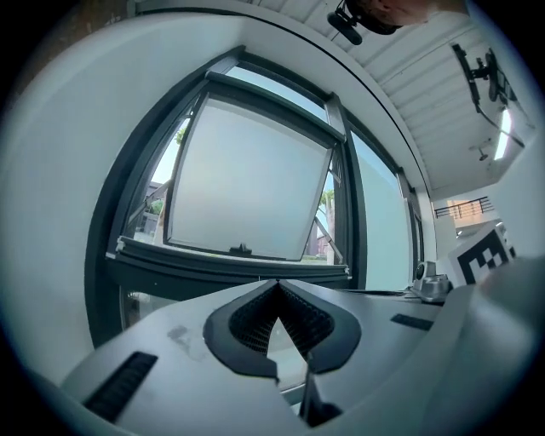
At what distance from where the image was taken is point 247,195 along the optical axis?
25.88 inches

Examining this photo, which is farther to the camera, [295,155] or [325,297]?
[295,155]

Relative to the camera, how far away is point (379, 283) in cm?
72.1

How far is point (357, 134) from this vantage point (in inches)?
43.34

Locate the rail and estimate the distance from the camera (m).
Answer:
[229, 266], 0.308 m

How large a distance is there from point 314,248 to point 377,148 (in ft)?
5.300

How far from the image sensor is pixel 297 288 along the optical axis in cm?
8.6

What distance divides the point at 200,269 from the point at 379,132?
2.077m

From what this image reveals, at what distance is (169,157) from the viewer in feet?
1.470

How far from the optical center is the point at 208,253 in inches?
24.05

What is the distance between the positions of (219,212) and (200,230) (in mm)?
133

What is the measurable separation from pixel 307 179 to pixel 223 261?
669mm

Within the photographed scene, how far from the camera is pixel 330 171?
746 millimetres

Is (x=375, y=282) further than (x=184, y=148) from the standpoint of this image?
Yes

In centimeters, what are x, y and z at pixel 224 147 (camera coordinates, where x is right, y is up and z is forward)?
(-25.3, 34.4, 57.0)

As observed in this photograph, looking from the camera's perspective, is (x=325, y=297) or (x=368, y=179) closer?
(x=325, y=297)

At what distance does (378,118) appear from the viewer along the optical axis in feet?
3.294

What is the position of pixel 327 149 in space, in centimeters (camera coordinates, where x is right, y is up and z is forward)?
(34.6, 45.2, 77.1)
